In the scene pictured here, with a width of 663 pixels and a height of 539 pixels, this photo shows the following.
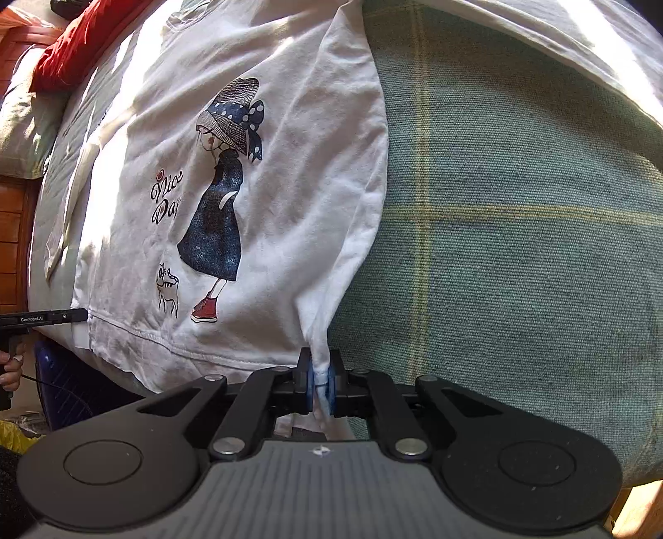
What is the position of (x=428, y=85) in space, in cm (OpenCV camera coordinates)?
(5.8, -10.7, 13.3)

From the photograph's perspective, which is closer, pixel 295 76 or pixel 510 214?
pixel 510 214

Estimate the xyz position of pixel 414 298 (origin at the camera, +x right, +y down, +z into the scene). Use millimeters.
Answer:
(44, 6, 140)

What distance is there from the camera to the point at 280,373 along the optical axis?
0.098 meters

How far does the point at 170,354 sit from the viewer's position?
0.224m

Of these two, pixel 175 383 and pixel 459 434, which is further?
pixel 175 383

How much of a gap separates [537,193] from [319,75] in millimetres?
144

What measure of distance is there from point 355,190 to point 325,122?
0.157 ft

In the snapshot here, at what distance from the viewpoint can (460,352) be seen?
0.129m

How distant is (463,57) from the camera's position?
0.398 feet

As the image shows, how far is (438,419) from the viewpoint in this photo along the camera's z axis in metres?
0.069

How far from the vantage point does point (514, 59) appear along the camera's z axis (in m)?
0.108

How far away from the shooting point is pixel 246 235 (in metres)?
0.187

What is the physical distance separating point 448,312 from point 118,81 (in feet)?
2.163

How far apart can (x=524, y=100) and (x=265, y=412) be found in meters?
0.176

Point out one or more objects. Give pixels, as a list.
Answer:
- red cloth [83,46]

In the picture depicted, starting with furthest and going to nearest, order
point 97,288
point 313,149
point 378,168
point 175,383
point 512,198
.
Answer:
point 97,288 > point 175,383 > point 313,149 > point 378,168 > point 512,198

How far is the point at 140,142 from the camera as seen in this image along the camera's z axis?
0.922ft
